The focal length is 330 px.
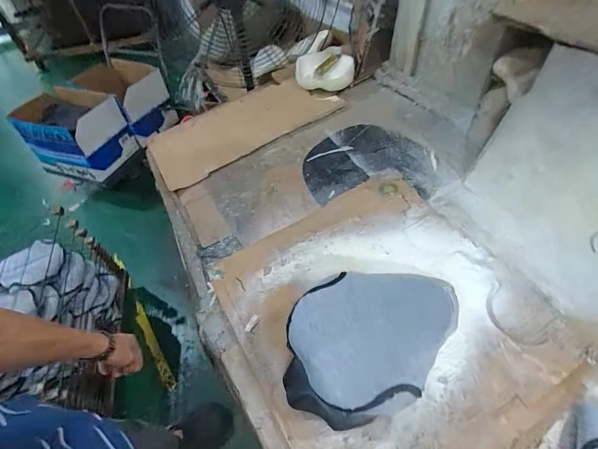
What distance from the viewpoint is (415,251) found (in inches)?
28.99

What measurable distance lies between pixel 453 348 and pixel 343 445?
0.850 ft

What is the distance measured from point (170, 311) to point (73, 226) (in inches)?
21.71

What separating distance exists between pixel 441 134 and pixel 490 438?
78.3 cm

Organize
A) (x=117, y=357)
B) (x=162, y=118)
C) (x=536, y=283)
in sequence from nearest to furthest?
(x=117, y=357) < (x=536, y=283) < (x=162, y=118)

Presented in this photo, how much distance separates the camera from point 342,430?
541 mm

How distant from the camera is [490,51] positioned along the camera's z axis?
83.0 centimetres

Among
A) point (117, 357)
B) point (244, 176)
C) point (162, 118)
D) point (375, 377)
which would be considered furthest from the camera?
point (162, 118)

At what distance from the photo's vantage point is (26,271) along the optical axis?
1127 mm

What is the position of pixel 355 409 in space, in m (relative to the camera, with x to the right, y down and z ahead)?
(0.071, 0.232, 0.413)

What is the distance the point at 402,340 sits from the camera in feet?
1.62

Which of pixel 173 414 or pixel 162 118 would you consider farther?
pixel 162 118

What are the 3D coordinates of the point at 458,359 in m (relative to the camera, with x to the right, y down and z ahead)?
(0.287, 0.242, 0.591)

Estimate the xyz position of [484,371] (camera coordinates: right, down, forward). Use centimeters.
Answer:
(32.6, 25.8, 57.8)

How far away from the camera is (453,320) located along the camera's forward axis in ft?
1.85

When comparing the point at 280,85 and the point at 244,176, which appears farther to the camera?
the point at 280,85

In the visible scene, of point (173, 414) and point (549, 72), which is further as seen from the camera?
point (173, 414)

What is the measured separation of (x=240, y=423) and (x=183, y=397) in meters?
0.25

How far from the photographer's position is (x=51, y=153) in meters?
1.84

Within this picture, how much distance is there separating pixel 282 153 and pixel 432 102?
48.8 cm

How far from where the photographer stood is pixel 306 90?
1114 millimetres

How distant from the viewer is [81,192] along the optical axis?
2.17 meters

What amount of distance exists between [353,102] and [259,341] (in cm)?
79.4
